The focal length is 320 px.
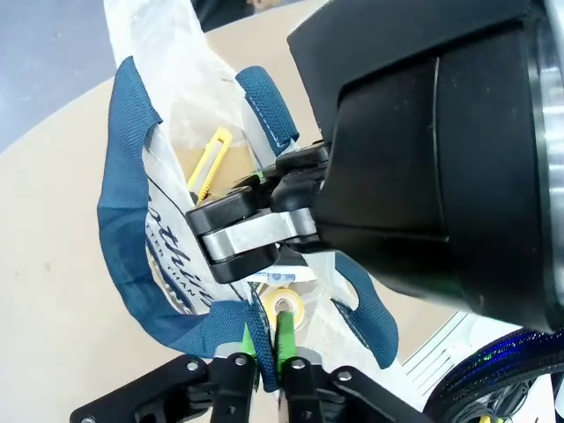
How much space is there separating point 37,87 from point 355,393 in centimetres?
161.6

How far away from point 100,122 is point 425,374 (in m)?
0.628

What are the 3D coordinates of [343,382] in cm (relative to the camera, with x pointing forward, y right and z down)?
(9.5, 2.0, 5.5)

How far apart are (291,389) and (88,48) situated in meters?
1.564

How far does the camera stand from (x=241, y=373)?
0.093 m

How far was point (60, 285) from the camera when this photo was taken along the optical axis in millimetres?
357

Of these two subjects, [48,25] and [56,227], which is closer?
[56,227]

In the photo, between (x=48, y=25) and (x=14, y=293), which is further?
(x=48, y=25)

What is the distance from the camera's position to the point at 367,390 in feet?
0.295

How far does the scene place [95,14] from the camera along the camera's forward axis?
3.624 feet

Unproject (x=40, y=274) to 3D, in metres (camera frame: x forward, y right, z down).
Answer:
(0.352, -0.336, 0.082)

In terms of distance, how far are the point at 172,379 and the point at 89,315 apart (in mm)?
370

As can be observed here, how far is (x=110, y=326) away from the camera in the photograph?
37.0 centimetres

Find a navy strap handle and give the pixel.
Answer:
(131, 220)

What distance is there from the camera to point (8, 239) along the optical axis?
0.341 metres

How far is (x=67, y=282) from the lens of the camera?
0.360m

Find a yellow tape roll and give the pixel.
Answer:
[285, 307]

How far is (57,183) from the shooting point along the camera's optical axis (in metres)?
0.356

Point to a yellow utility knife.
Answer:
(210, 165)
